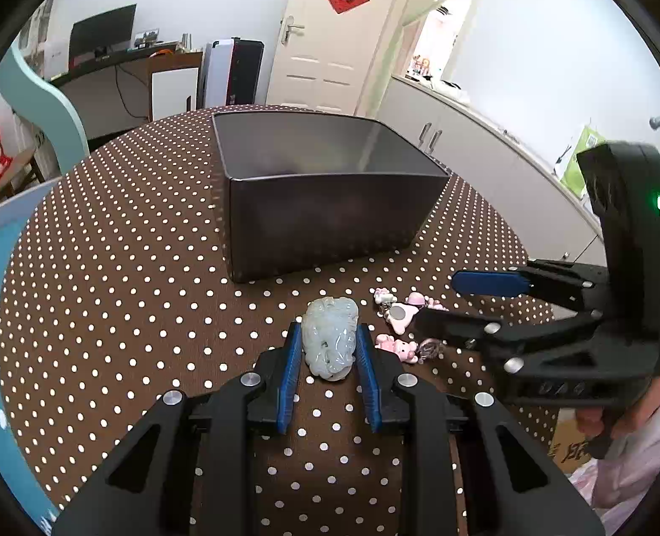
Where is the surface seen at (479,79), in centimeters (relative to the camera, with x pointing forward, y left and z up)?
(99.9, -86.2, 107.7)

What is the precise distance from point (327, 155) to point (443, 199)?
0.156 meters

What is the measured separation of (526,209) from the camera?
669 mm

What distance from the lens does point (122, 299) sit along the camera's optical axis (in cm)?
11.1

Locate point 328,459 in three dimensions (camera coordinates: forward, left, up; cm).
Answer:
(9.2, 0.0, -8.5)

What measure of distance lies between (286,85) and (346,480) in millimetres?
2200

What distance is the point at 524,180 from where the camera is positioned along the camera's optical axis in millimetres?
646

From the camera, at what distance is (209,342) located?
0.115 metres

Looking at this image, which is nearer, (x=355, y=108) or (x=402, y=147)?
(x=402, y=147)

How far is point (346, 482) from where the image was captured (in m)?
0.086

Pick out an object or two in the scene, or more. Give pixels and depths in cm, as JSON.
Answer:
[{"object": "pale green carved jade pendant", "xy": [330, 338], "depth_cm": 11.9}, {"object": "grey metal box", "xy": [328, 196], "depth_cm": 12.1}]

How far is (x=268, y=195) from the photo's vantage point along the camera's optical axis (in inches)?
4.09

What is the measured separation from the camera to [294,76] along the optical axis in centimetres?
159.7

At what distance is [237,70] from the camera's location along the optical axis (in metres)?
1.131

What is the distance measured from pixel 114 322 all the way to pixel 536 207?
0.981 meters

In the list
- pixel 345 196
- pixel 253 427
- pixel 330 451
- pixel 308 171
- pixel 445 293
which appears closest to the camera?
pixel 253 427

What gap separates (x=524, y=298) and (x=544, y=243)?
0.674 meters

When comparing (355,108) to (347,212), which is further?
(355,108)
